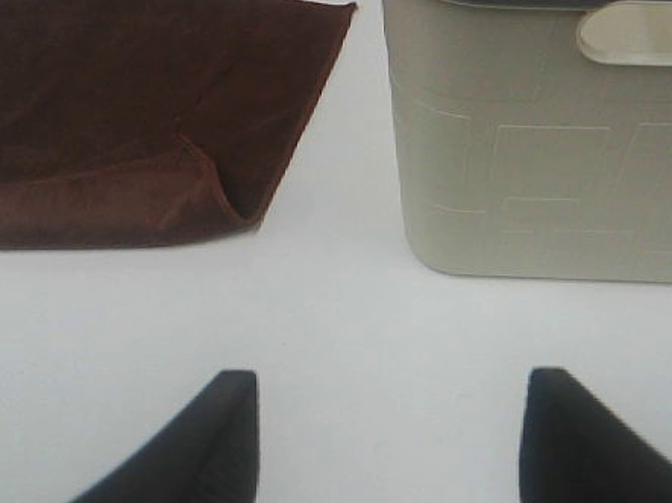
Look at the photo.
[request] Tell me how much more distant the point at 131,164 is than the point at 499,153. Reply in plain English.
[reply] Something like 0.157 meters.
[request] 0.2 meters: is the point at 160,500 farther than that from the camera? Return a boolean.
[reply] False
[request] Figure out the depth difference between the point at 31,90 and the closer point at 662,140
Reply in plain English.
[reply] Close to 0.233 meters.
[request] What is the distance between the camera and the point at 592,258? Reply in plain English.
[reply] Approximately 0.399 meters.
